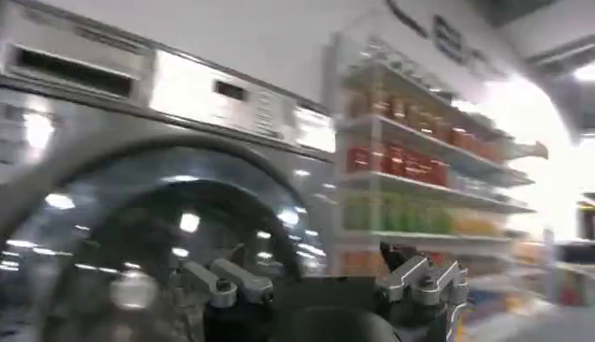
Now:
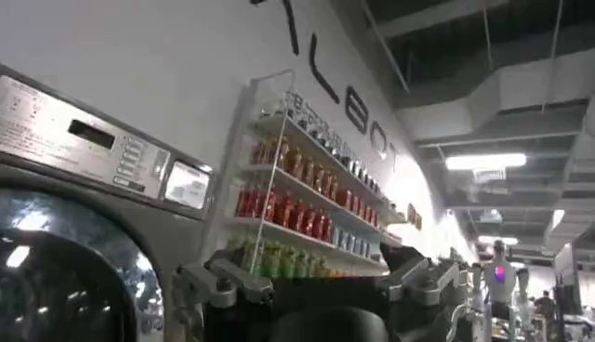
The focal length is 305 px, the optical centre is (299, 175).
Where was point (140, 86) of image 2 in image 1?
[235, 69]
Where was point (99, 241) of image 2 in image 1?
[256, 187]
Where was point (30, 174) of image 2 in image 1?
[195, 132]
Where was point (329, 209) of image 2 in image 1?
[442, 152]
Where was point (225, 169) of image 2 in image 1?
hidden
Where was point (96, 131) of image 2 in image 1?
[232, 87]
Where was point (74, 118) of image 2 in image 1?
[214, 78]
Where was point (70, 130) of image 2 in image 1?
[214, 90]
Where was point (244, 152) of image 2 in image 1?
[341, 110]
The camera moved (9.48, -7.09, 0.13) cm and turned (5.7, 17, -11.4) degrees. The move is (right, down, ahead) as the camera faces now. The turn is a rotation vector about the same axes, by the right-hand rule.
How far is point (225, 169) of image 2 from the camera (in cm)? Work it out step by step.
In image 1: hidden, so can't triangulate
Estimated depth ≈ 193.9 cm
